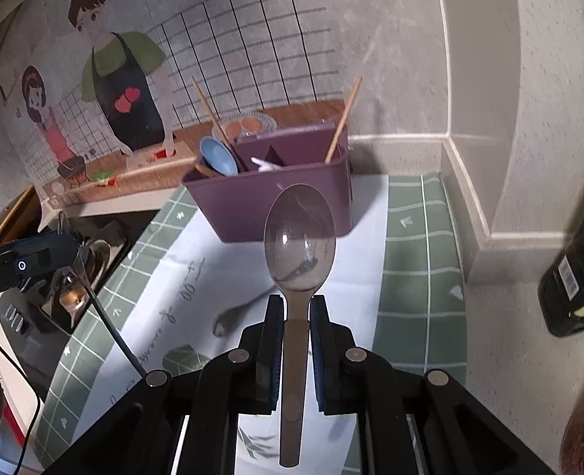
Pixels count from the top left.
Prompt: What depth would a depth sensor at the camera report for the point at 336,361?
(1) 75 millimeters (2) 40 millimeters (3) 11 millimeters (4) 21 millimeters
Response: (1)

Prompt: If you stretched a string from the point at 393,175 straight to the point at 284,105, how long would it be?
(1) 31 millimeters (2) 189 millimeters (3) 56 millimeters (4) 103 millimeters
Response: (2)

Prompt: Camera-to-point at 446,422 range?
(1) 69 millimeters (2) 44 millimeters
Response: (2)

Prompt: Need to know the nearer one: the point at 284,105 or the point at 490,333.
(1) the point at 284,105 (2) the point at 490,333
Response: (2)

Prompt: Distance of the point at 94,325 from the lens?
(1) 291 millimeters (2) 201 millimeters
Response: (1)

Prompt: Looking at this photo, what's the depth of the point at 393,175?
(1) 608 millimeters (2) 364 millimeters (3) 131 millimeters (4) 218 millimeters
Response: (2)

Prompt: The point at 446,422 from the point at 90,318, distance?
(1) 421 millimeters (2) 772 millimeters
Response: (1)

